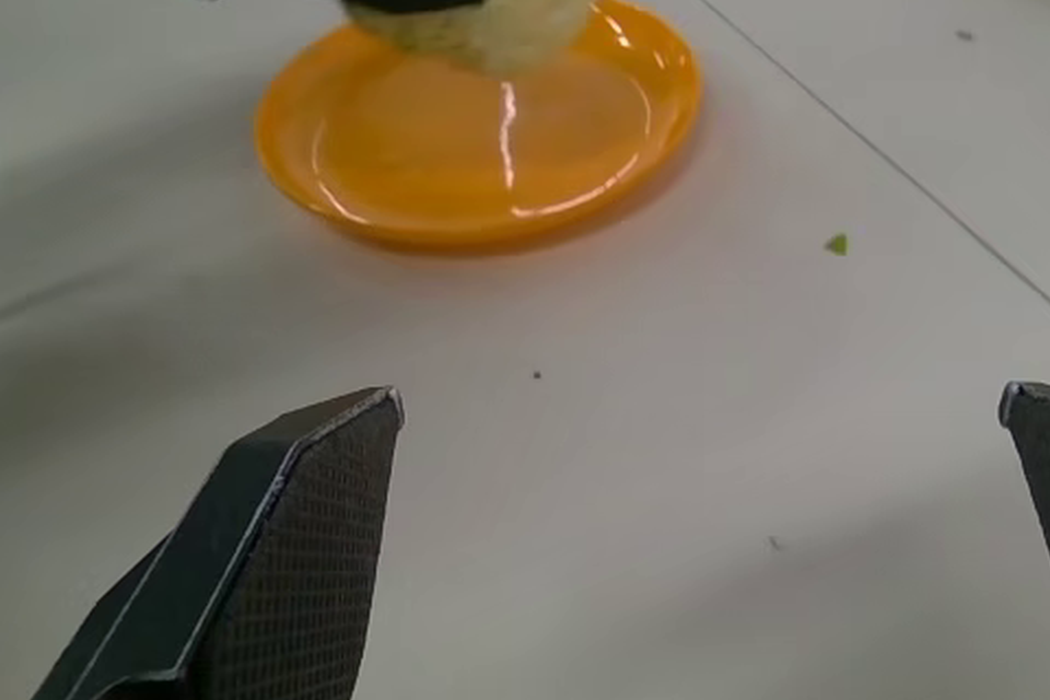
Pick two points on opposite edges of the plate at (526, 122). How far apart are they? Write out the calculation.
Real size ≈ 18.8 cm
Edges: (260, 155), (699, 102)
Size in pixels = √((699 - 260)² + (155 - 102)²) = 442 px
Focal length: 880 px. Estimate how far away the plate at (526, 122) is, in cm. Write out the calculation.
Depth = focal length · real size / size in pixels = 880 · 18.8 / 442 = 37.4 cm
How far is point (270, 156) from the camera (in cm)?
36.8
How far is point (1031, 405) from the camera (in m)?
0.095
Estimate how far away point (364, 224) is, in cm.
33.8
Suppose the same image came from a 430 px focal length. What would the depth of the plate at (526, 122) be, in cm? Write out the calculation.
Depth = focal length · real size / size in pixels = 430 · 18.8 / 442 = 18.3 cm
